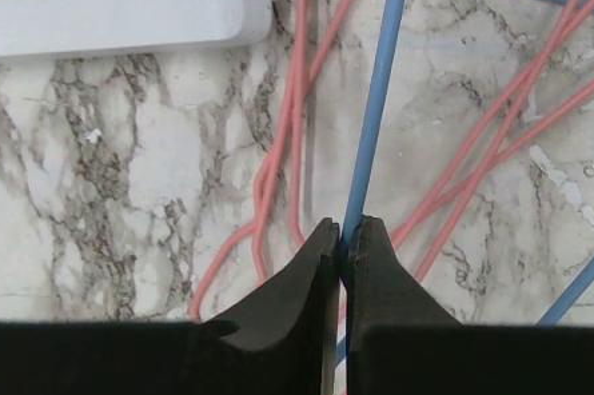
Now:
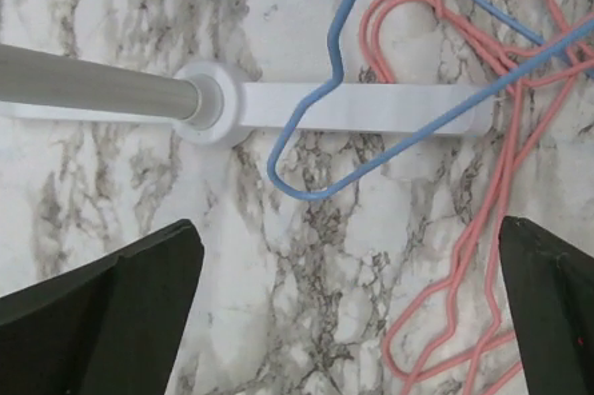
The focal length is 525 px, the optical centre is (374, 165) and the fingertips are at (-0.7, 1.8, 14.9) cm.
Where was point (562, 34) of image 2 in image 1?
out of view
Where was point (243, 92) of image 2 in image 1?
out of view
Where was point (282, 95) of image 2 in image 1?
[10, 12]
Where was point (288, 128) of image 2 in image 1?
[28, 55]
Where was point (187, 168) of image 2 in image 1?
out of view
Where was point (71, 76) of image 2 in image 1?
out of view
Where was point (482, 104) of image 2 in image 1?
out of view
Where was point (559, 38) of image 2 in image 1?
out of view
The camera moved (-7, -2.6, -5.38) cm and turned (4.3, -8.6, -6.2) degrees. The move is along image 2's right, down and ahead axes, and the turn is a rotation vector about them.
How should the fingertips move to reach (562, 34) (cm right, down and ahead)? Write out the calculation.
In image 1: out of view, so can't triangulate
Estimated depth: about 29.3 cm
Right of the camera = (x - centre x) * depth / focal length = (562 - 374) * 29.3 / 525 = 10.5 cm
Down from the camera = (y - centre y) * depth / focal length = (34 - 165) * 29.3 / 525 = -7.3 cm
From the fingertips = (right, down, depth) - fingertips = (10.5, -7.3, 29.3) - (-0.7, 1.8, 14.9) = (11.2, -9.1, 14.4) cm
Is that point where the fingertips would close? no
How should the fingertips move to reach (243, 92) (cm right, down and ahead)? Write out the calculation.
In image 1: out of view, so can't triangulate
Estimated depth: about 33.9 cm
Right of the camera = (x - centre x) * depth / focal length = (243 - 374) * 33.9 / 525 = -8.5 cm
Down from the camera = (y - centre y) * depth / focal length = (92 - 165) * 33.9 / 525 = -4.7 cm
From the fingertips = (right, down, depth) - fingertips = (-8.5, -4.7, 33.9) - (-0.7, 1.8, 14.9) = (-7.8, -6.5, 19.0) cm
Is that point where the fingertips would close? no
